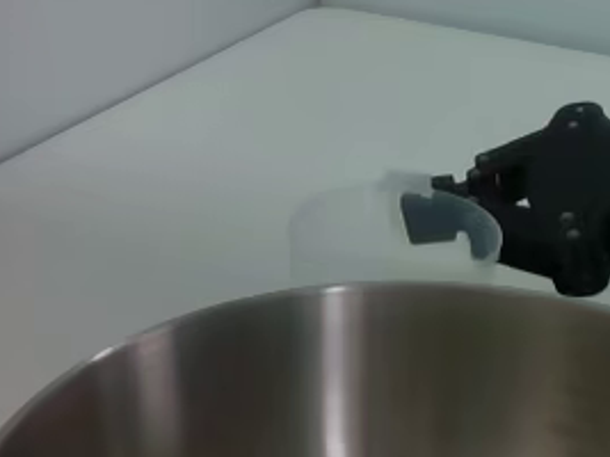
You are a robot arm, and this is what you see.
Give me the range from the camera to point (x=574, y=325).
0.403 m

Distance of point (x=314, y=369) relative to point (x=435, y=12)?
0.589 m

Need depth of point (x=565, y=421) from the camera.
0.402 m

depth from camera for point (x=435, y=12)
0.954 m

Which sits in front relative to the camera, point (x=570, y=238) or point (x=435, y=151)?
point (x=570, y=238)

